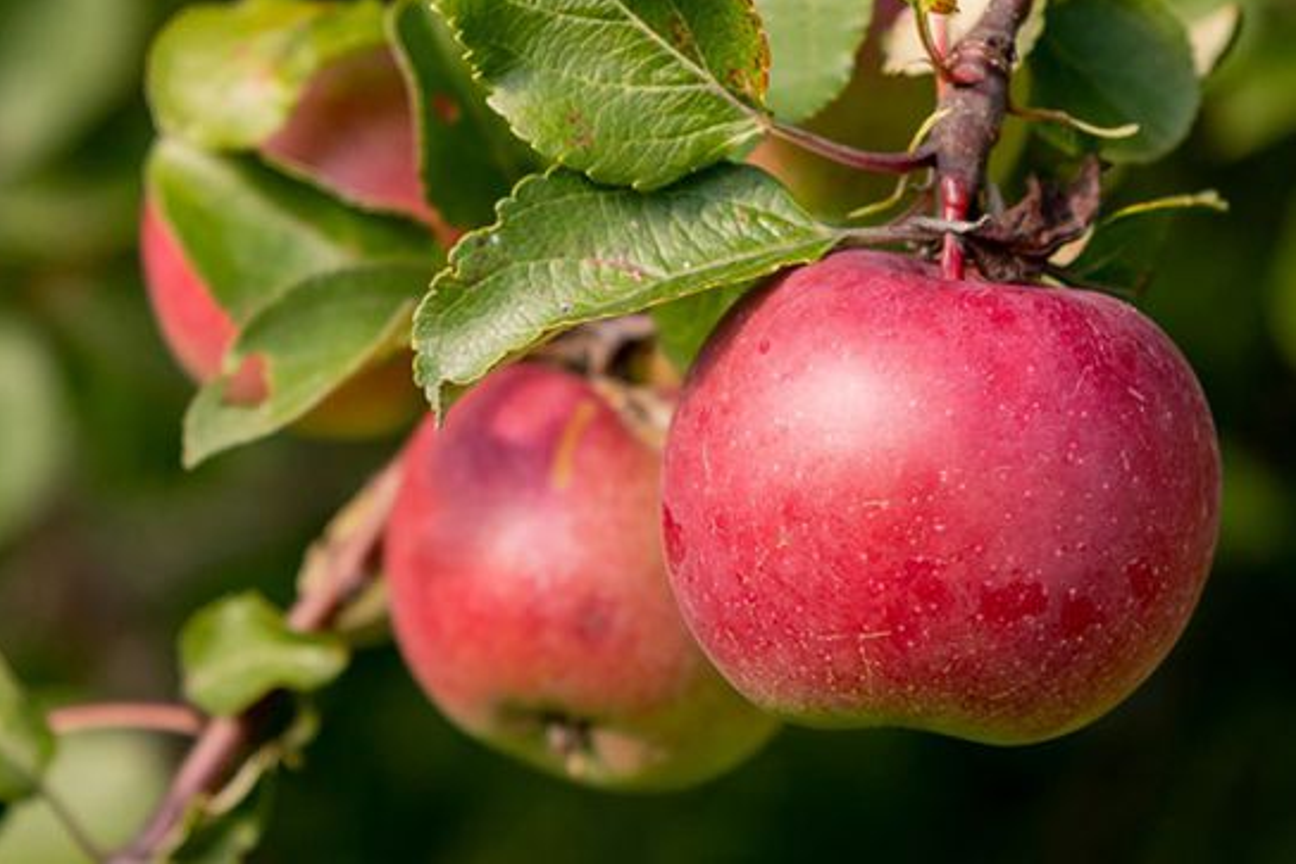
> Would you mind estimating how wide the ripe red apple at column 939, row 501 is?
73 millimetres
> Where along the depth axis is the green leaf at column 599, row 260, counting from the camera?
488 millimetres
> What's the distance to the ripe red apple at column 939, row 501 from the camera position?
466 millimetres
